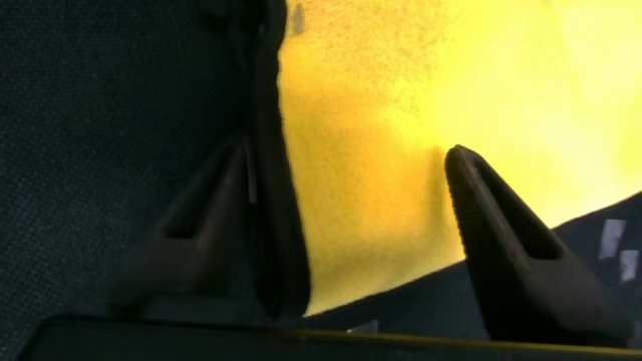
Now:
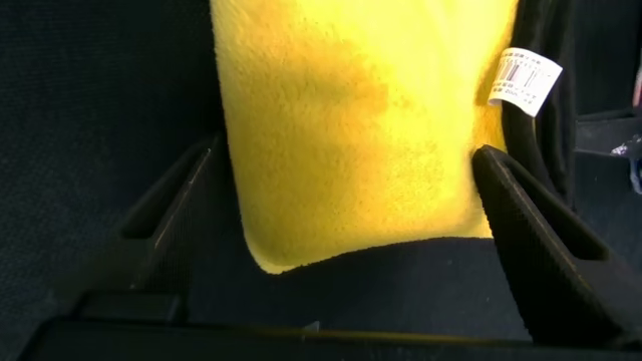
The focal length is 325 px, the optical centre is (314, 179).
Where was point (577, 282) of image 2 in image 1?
on the gripper
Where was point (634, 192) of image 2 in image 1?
out of view
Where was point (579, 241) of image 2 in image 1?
on the gripper
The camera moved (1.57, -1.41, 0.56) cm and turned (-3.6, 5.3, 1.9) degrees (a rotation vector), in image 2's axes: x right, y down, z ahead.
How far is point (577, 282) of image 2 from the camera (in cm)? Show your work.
Match in image 1: it moves with the camera, so can't triangulate
Depth ≈ 6.8 cm
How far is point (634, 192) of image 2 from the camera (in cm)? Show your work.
Match in image 1: out of view, so can't triangulate
Depth ≈ 32.7 cm
